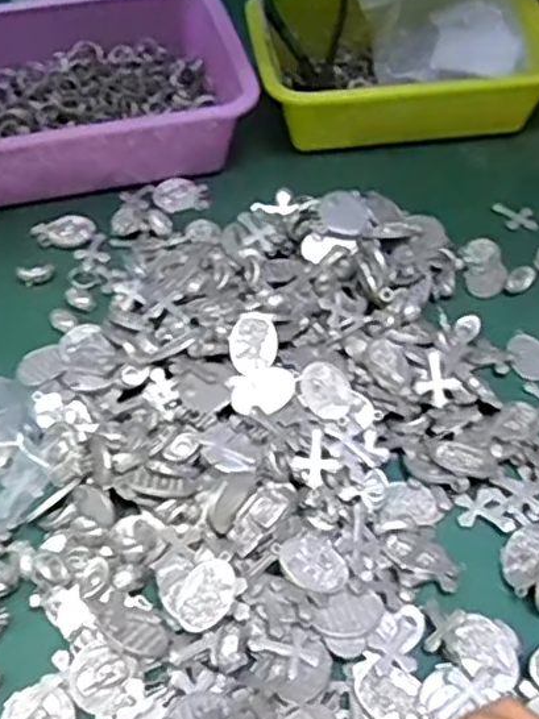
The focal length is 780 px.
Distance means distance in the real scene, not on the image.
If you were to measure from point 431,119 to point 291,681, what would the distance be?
51.0cm

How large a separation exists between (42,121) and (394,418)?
1.392 ft

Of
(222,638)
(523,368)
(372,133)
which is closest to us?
(222,638)

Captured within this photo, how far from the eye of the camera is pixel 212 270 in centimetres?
59.7

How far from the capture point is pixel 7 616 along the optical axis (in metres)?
0.425

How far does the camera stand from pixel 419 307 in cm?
58.4

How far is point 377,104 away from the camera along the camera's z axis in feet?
2.173

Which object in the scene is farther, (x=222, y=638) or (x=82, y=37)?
(x=82, y=37)

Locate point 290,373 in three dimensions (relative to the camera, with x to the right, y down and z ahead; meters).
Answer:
(0.014, 0.009, 0.506)

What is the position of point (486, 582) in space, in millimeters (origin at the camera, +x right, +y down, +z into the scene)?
(126, 130, 448)

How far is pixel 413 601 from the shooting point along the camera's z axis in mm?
436

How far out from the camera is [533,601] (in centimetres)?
43.3

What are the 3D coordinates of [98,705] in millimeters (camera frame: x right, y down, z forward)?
(-89, 181, 394)

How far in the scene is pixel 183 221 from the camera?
0.670 m

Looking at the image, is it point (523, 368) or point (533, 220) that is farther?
point (533, 220)

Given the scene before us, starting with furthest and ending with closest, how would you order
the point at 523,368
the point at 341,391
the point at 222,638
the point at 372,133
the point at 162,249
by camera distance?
the point at 372,133 > the point at 162,249 > the point at 523,368 > the point at 341,391 > the point at 222,638

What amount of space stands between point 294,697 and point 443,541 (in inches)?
5.36

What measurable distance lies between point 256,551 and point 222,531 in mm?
31

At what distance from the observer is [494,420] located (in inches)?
20.33

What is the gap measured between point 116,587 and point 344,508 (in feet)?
0.462

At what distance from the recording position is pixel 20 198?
0.678m

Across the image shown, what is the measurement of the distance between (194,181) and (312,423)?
30.3 centimetres

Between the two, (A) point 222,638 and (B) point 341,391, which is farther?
(B) point 341,391
